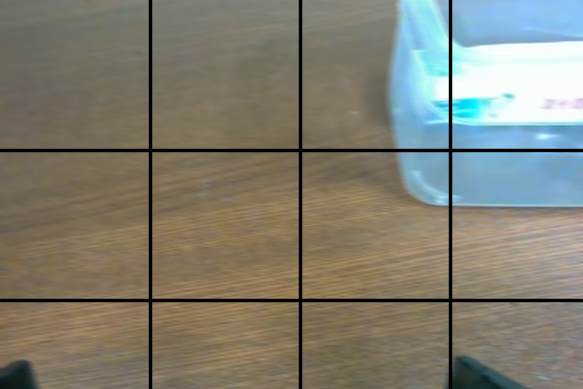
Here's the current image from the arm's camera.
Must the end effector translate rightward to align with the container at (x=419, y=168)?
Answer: Yep.
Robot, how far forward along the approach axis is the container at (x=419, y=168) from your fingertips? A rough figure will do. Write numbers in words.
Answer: One hundred eighty-one millimetres.
